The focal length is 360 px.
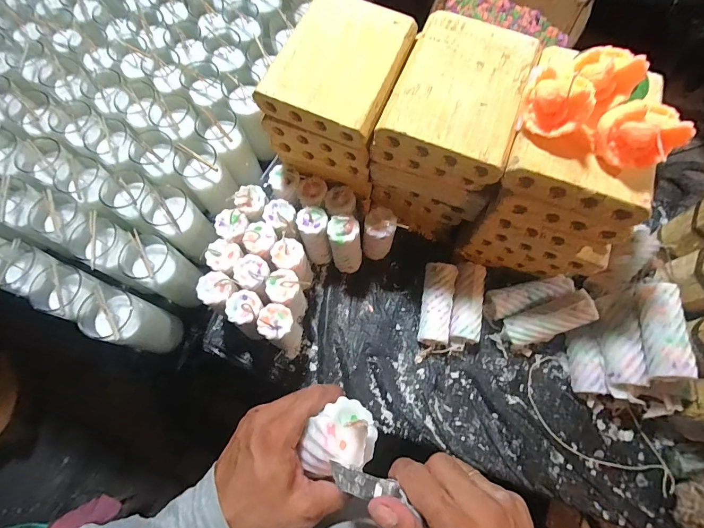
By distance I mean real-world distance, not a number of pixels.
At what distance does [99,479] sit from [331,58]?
149.9cm

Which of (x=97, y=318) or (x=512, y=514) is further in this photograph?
(x=97, y=318)

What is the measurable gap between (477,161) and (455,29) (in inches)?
7.94

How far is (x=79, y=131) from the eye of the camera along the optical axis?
0.638 metres

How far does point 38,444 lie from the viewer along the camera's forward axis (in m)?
1.192

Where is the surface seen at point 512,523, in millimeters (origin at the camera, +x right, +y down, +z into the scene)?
(109, 177, 246)

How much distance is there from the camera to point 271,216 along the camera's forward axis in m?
0.596

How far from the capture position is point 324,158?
1.842ft

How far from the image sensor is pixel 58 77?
686 millimetres

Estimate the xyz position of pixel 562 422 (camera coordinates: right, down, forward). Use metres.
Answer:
(0.346, 0.259, 0.593)

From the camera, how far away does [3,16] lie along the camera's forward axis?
738mm

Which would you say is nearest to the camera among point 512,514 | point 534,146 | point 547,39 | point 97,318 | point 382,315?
point 512,514

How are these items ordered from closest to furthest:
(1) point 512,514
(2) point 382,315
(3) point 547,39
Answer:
(1) point 512,514 < (2) point 382,315 < (3) point 547,39

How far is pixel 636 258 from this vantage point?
63.5 cm

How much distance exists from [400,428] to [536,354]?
0.886ft

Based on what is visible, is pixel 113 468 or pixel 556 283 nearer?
pixel 556 283

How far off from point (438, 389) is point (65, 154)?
739 mm

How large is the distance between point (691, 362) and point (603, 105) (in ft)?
1.192

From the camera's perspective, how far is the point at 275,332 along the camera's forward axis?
20.58 inches

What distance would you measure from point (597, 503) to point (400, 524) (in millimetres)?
494

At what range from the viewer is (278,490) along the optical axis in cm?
26.3

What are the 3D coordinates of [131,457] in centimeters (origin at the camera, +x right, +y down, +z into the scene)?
(-78.7, 69.0, 129.0)

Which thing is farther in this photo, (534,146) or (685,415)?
(685,415)
